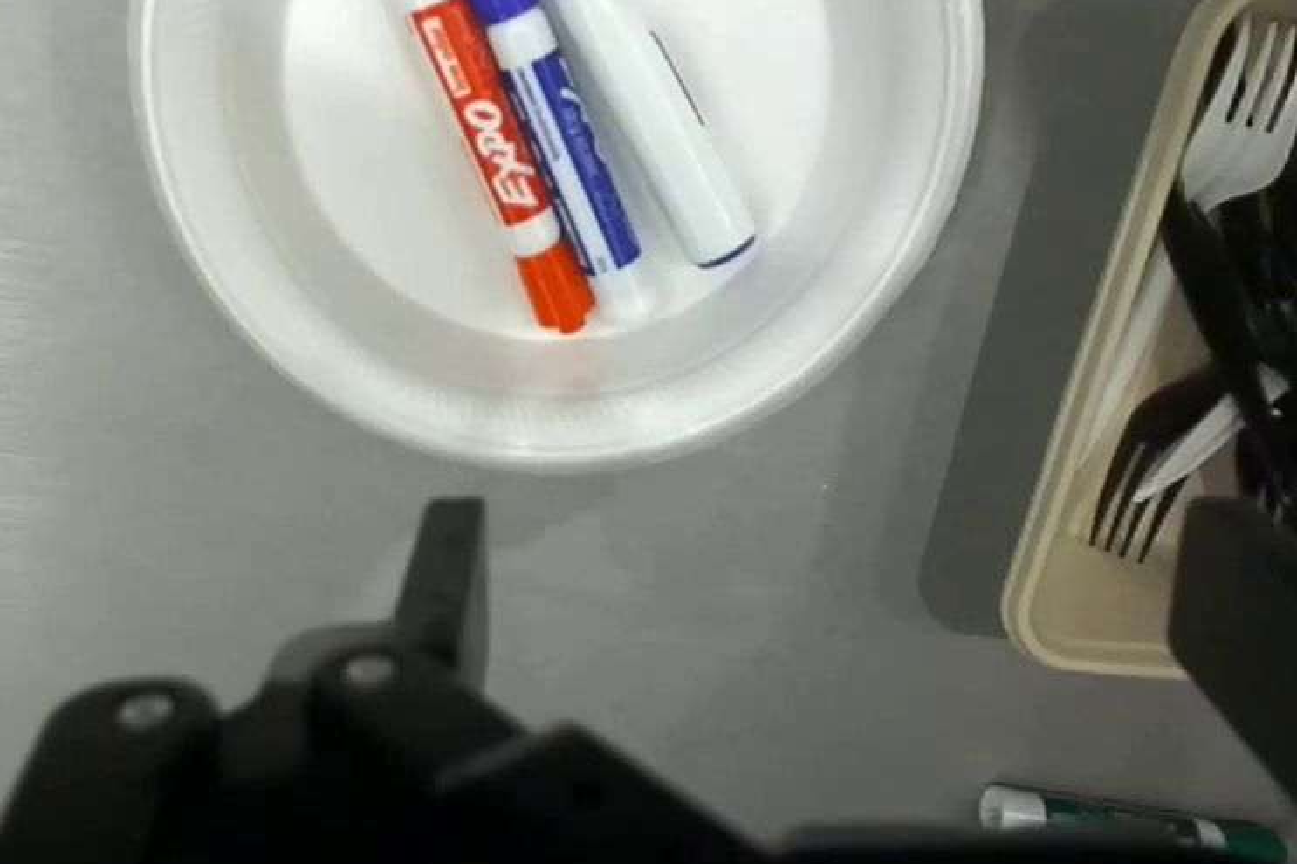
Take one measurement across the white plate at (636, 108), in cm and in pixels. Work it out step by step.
Real size ≈ 22.3 cm
Edges: (137, 108), (976, 108)
Size in the image = 976 - 137 = 839 px
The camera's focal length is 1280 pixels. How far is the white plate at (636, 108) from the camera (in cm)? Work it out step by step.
Depth = focal length * real size / size in the image = 1280 * 22.3 / 839 = 34.0 cm
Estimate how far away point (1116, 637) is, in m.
0.407
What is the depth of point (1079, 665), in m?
0.398
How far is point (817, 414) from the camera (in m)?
0.413
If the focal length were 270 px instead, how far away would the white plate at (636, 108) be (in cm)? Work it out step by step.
Depth = focal length * real size / size in the image = 270 * 22.3 / 839 = 7.2 cm
